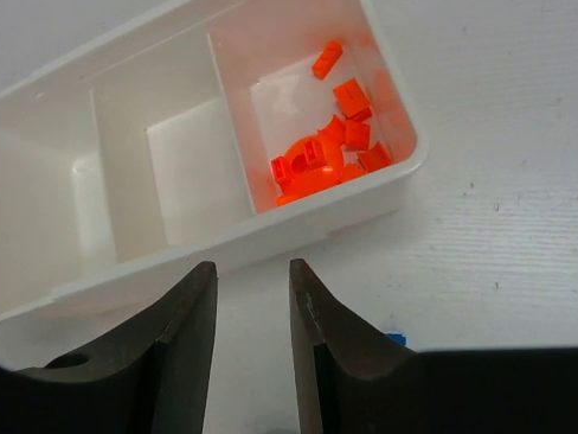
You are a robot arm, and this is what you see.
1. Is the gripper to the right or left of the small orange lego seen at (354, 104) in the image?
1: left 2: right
1: left
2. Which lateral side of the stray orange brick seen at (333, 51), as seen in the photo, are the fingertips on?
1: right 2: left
2: left
